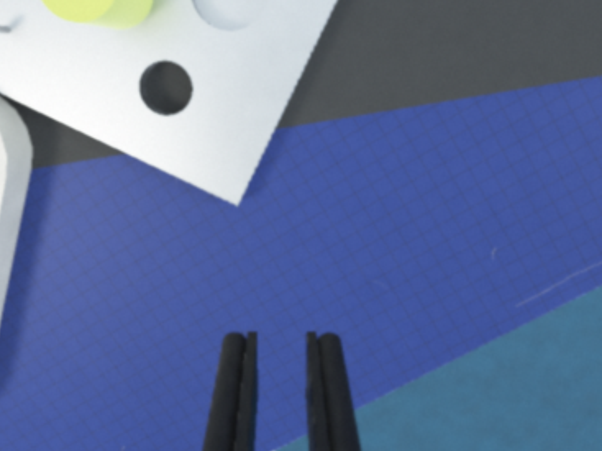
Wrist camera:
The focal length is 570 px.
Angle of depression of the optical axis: 73°
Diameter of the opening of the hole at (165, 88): 30 millimetres
